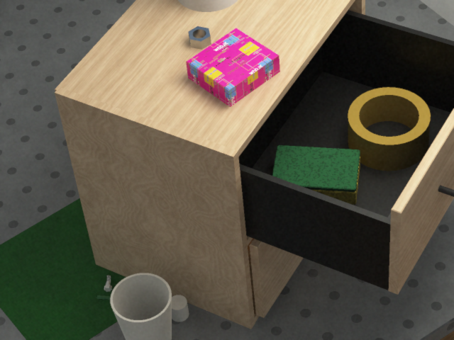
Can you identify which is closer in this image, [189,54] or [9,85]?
[189,54]

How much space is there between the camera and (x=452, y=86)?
1.64 metres

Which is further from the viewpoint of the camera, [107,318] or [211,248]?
[107,318]

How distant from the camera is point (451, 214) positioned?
1.78 metres

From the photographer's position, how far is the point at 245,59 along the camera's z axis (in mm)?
1500

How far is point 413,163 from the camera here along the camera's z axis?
161.5cm

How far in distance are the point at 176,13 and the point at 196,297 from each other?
37.8 cm

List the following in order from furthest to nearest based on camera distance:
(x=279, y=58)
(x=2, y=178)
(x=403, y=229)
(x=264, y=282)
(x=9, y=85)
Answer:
(x=9, y=85) → (x=2, y=178) → (x=264, y=282) → (x=279, y=58) → (x=403, y=229)

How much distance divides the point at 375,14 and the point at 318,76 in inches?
15.32

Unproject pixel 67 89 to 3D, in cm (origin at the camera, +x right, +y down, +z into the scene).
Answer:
(-19.3, -9.7, 152.8)

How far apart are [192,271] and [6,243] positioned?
316 mm

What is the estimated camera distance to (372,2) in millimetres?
2110

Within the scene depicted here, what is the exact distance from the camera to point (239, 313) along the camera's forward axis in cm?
166.0

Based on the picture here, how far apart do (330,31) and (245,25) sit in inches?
4.16

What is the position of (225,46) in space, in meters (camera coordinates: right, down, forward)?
(-0.001, -0.149, 1.518)

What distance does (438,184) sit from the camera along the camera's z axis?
4.860 ft

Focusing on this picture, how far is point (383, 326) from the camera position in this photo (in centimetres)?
166.0
